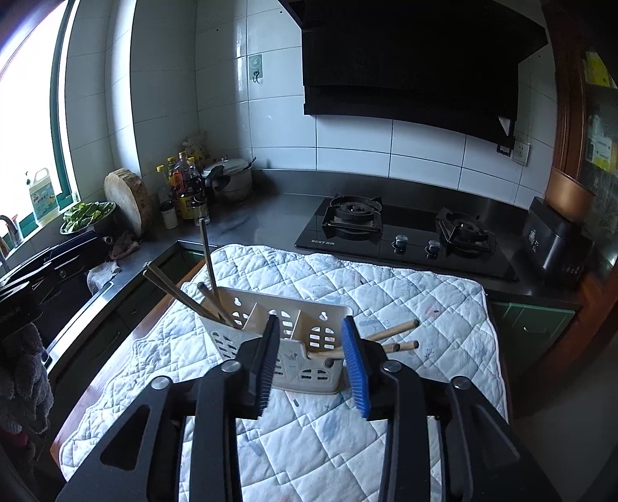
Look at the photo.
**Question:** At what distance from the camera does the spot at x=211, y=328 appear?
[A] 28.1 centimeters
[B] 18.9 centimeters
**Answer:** [A]

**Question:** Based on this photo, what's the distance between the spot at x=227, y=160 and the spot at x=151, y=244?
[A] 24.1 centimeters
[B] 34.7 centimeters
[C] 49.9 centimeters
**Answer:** [C]

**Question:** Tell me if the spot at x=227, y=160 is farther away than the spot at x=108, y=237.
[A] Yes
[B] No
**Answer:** [A]

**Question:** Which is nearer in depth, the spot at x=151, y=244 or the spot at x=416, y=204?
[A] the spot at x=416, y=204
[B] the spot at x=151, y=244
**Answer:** [B]

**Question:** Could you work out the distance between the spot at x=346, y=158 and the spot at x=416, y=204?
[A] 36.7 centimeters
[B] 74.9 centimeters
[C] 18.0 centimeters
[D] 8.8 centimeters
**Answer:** [A]

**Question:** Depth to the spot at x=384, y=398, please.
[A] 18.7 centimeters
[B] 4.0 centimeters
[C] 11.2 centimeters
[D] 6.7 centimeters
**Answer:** [D]

